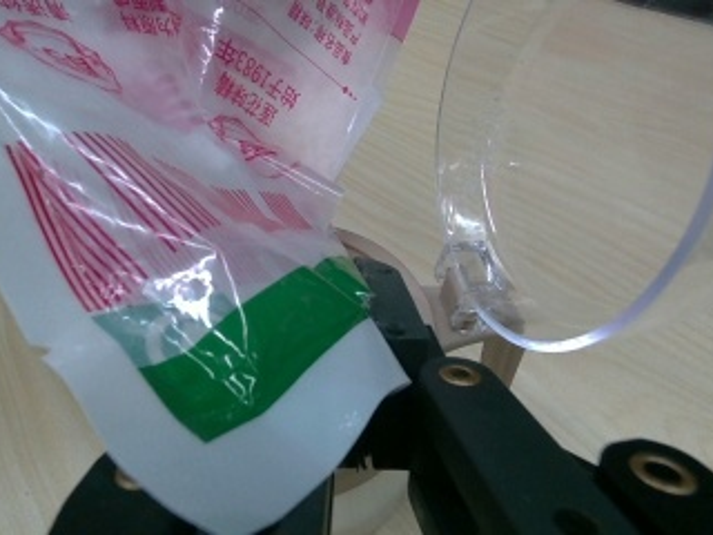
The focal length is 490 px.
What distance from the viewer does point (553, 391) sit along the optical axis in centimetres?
21.7

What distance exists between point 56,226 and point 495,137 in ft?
0.345

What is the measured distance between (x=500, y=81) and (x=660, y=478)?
92 mm

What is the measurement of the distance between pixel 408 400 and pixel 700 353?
0.682 ft

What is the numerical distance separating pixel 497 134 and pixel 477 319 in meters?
0.048

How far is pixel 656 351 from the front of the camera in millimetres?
229

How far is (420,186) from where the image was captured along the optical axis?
300 mm

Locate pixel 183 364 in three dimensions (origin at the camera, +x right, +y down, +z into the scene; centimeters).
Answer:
(-2.2, 1.2, 6.0)

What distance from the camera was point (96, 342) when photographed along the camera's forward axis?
0.057 meters

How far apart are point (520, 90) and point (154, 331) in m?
0.104

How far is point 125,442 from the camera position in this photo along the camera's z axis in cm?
5.5

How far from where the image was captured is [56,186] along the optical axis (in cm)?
5.9

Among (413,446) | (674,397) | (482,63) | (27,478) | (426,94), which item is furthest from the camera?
(426,94)

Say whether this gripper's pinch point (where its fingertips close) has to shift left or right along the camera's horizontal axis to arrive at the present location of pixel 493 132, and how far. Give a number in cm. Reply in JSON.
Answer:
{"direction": "right", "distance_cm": 3.7}

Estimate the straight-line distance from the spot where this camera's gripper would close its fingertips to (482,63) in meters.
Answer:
0.065

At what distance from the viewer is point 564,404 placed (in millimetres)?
213

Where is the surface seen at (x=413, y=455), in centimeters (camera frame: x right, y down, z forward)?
(0.9, 3.0, 7.7)

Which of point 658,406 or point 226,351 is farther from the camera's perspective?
point 658,406

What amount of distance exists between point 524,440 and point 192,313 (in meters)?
0.045

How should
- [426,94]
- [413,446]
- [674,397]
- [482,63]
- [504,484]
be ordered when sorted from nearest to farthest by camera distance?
[504,484], [413,446], [482,63], [674,397], [426,94]

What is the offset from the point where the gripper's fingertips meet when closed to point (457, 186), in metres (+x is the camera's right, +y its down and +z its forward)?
(0.028, -0.030, 0.016)

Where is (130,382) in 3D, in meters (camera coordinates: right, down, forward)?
(-0.028, 0.014, 0.057)

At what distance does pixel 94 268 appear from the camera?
0.194 feet

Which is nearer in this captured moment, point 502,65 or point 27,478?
point 502,65

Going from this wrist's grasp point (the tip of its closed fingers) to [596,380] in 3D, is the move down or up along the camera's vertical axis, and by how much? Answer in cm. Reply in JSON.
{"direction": "down", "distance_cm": 4.0}

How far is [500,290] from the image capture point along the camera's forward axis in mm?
122

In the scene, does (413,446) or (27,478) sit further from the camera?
(27,478)
